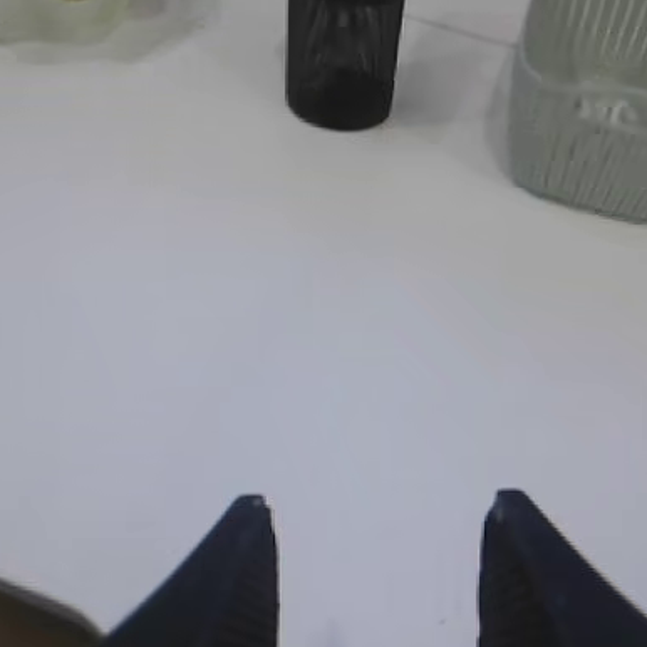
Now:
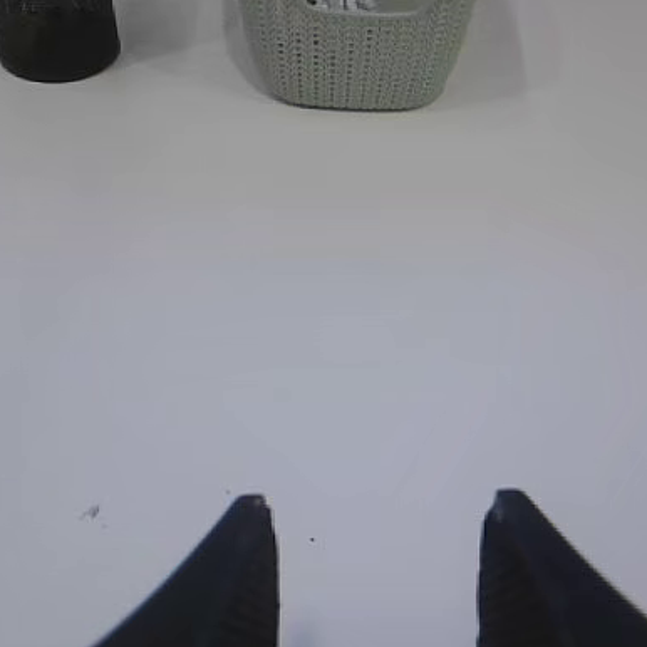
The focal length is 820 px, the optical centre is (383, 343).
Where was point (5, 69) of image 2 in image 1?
[289, 109]
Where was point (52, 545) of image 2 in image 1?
hidden
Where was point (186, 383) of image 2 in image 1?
[373, 429]
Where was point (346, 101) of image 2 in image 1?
[586, 204]
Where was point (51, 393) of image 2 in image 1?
[255, 404]
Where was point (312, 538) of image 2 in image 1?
[453, 614]
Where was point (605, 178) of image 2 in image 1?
out of view
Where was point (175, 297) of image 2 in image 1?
[382, 347]
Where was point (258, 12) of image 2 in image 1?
[527, 107]
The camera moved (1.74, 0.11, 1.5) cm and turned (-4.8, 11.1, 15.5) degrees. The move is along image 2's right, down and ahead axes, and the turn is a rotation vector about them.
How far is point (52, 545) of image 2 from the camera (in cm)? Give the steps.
Same point in image 1: hidden, so can't triangulate
Depth by eye ≈ 34.5 cm
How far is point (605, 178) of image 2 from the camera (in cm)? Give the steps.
Same point in image 1: out of view, so can't triangulate
Depth by eye ≈ 52.5 cm
